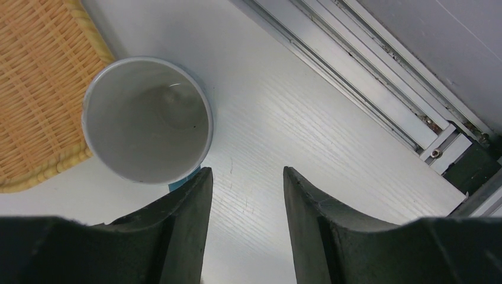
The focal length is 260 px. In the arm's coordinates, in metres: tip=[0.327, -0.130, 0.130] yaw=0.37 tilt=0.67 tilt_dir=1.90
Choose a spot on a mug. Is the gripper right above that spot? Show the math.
Mug: at (148, 121)
Going straight down, the gripper lands at: (245, 133)
Error right in the image ≈ -0.087 m
Error up in the image ≈ 0.018 m
Image right, in the arm's axes = (cos(yaw), sin(yaw)) = (cos(0.37), sin(0.37)) = (0.932, 0.362)
Image up, in the arm's axes = (-sin(yaw), cos(yaw)) = (-0.362, 0.932)
Move = error right * image right + error up * image up = -0.087 * (0.932, 0.362) + 0.018 * (-0.362, 0.932) = (-0.088, -0.015) m
Target = tip + move = (0.327, -0.130) + (-0.088, -0.015) = (0.239, -0.145) m
Distance to move = sqrt((-0.088)^2 + (-0.015)^2) = 0.089 m
Lined up (within 0.02 m)? 0.089 >= 0.02, so no
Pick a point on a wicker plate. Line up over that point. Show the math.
Wicker plate: at (54, 52)
Going straight down, the gripper lands at: (245, 133)
Error right in the image ≈ -0.174 m
Error up in the image ≈ 0.080 m
Image right, in the arm's axes = (cos(yaw), sin(yaw)) = (cos(0.37), sin(0.37)) = (0.932, 0.362)
Image up, in the arm's axes = (-sin(yaw), cos(yaw)) = (-0.362, 0.932)
Move = error right * image right + error up * image up = -0.174 * (0.932, 0.362) + 0.080 * (-0.362, 0.932) = (-0.191, 0.012) m
Target = tip + move = (0.327, -0.130) + (-0.191, 0.012) = (0.136, -0.118) m
Distance to move = sqrt((-0.191)^2 + 0.012^2) = 0.191 m
Lined up before moving (within 0.02 m)? 0.191 >= 0.02, so no
